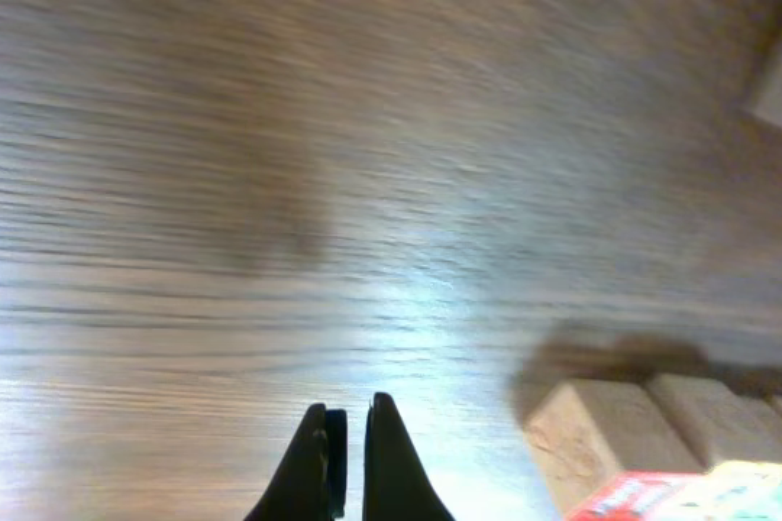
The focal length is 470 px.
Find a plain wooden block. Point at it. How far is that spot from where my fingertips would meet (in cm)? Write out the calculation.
Where the fingertips would meet: at (333, 427), depth ≈ 9.5 cm
Plain wooden block: at (600, 433), depth ≈ 13.2 cm
Ahead = object depth - fingertip depth = 13.2 - 9.5 = 3.7 cm
Right of the fingertips ≈ 7.5 cm
Down from the fingertips ≈ 1.5 cm
Distance = sqrt(ahead^2 + right^2 + down^2) = sqrt(3.7^2 + 7.5^2 + 1.5^2) = 8.5 cm
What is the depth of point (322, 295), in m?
0.109
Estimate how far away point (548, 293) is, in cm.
11.9
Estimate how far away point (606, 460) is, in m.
0.127
